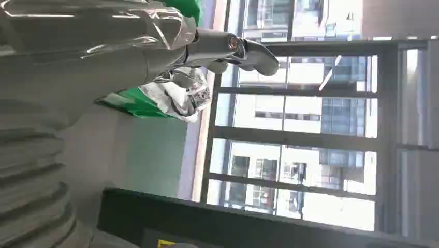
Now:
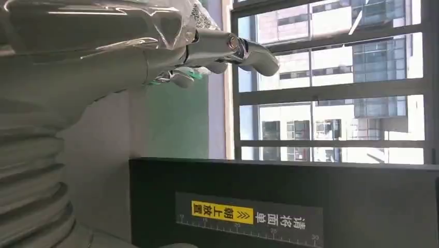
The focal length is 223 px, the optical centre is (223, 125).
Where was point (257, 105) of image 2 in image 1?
[230, 139]
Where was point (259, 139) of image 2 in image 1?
[228, 173]
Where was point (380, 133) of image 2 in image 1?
[340, 180]
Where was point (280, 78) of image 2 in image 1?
[256, 116]
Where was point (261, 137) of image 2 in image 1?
[229, 171]
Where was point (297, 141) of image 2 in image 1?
[263, 181]
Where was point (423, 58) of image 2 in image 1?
[377, 122]
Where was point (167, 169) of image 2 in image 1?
[141, 204]
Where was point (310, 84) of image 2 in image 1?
[282, 128]
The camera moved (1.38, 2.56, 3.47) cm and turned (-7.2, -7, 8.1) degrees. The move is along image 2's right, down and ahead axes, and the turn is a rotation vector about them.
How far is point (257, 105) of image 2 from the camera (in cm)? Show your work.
Match in image 1: (230, 139)
Lens distortion: small
Corrected for the turn = (230, 139) rotated by (7.2, 7, -8.1) degrees = (257, 108)
Shift in y = 108 - 105 = 3 px, too small to triangulate
Depth ≈ 194.9 cm
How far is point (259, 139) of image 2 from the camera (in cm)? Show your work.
Match in image 1: (228, 173)
Lens distortion: small
Corrected for the turn = (228, 173) rotated by (7.2, 7, -8.1) degrees = (260, 142)
Shift in y = 142 - 139 = 3 px, too small to triangulate
Depth ≈ 195.7 cm
